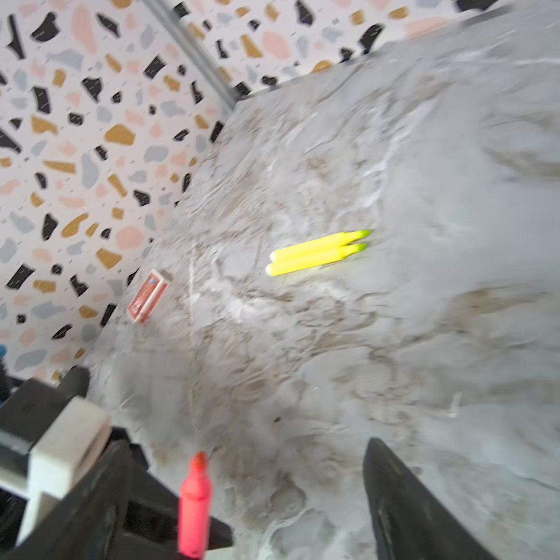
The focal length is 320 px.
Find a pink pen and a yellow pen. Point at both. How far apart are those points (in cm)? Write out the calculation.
Pink pen: at (196, 492), depth ≈ 15.6 cm
Yellow pen: at (308, 260), depth ≈ 35.6 cm
Offset in the image plane ≈ 15.0 cm
Depth offset = 35.6 - 15.6 = 20.0 cm
Total distance = sqrt(offset in the image plane^2 + depth offset^2) = sqrt(15.0^2 + 20.0^2) = 25.0 cm
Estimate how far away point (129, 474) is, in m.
0.10
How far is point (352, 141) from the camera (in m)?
0.42
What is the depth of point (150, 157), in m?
0.73
